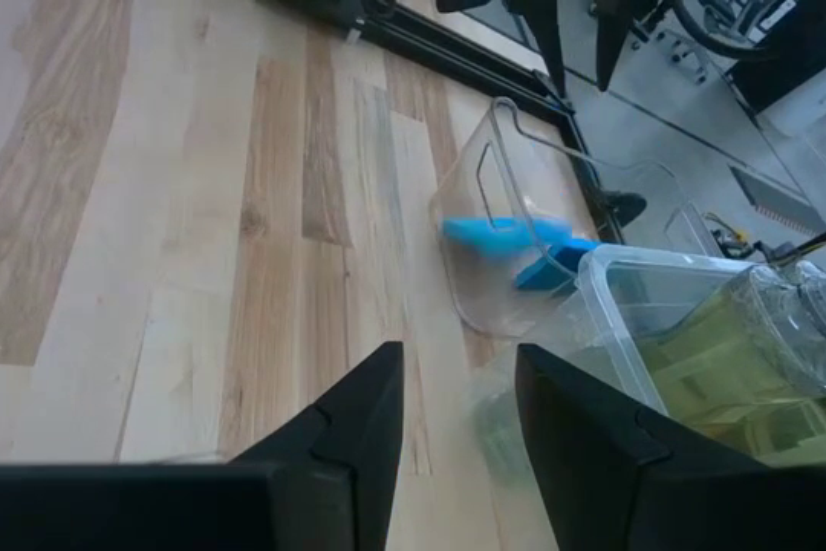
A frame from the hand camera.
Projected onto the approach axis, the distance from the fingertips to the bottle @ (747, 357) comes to 10.3 cm.
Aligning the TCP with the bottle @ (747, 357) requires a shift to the right.
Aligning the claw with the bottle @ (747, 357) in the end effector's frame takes 14.2 cm right and 5.7 cm down.
